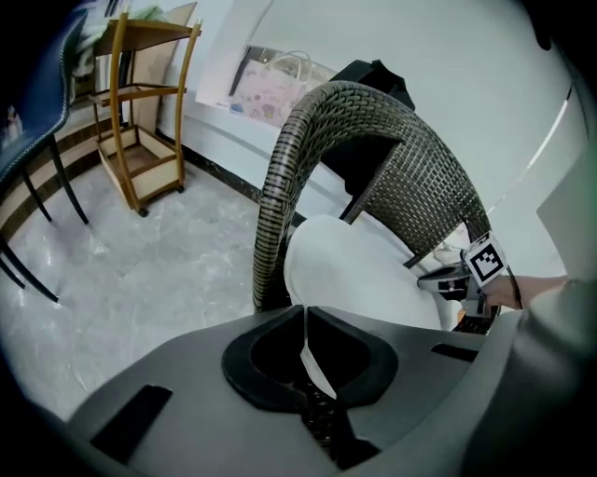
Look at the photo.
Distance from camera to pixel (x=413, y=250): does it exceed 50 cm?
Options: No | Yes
No
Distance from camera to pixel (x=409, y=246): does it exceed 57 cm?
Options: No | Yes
No
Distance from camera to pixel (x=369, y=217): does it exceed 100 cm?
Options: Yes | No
No
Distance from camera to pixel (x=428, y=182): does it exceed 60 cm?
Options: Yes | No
No
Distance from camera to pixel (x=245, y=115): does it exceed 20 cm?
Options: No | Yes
Yes
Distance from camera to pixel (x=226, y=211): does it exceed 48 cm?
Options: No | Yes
Yes
